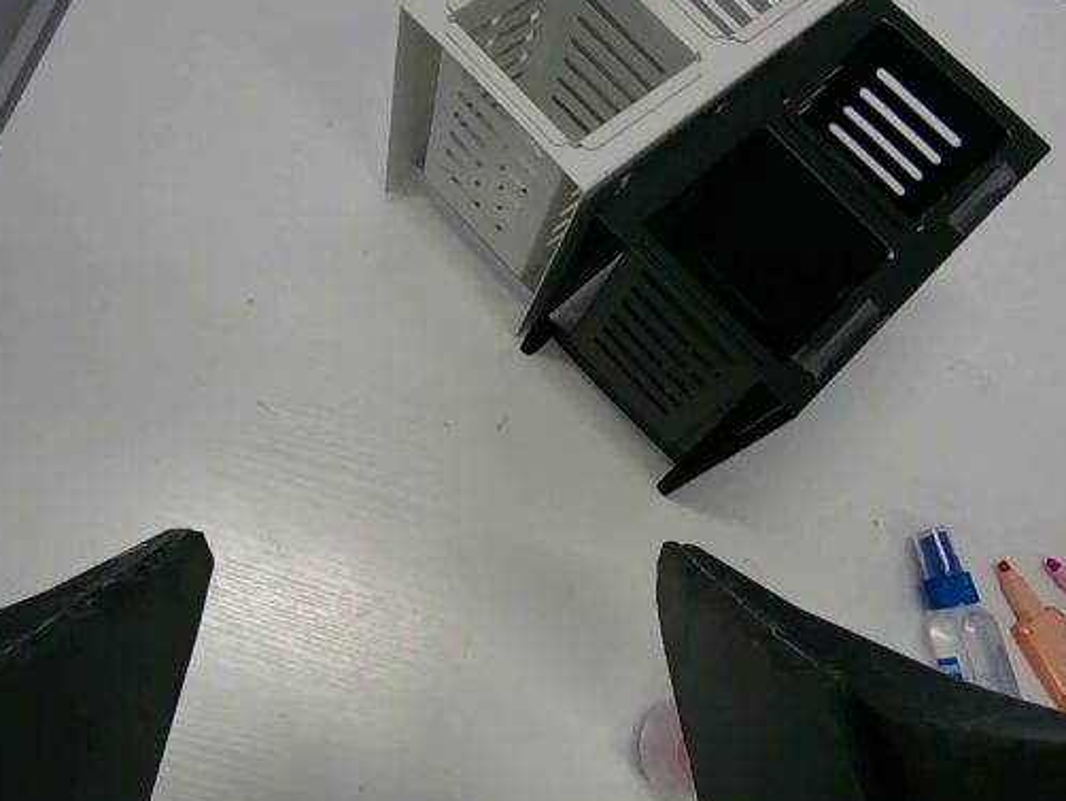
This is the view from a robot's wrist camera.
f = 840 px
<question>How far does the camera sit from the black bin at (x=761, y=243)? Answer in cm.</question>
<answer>38.0 cm</answer>
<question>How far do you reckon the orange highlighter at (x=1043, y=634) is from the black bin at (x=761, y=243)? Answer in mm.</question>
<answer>250 mm</answer>
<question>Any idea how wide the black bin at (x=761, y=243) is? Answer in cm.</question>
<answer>10.8 cm</answer>
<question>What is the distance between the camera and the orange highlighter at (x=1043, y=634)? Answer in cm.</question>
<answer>42.1 cm</answer>
